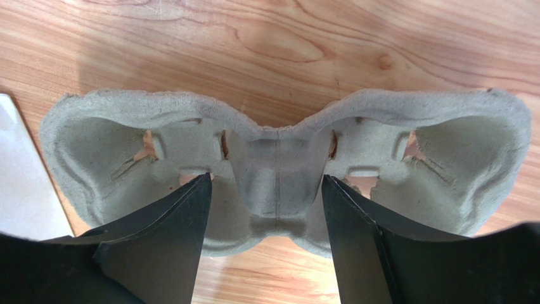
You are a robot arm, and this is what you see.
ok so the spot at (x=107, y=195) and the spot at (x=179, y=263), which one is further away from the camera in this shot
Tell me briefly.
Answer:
Farther: the spot at (x=107, y=195)
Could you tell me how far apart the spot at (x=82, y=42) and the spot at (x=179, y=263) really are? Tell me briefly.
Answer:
Approximately 12.0 centimeters.
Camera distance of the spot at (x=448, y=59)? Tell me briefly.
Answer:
About 13.5 centimeters from the camera.
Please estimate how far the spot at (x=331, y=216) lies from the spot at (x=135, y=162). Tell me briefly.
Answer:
Roughly 11.7 centimeters.
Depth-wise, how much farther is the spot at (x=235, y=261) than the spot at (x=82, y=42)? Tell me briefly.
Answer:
That's about 10.2 centimeters.
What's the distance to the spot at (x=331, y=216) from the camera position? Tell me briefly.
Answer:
Somewhere near 13.0 centimeters.
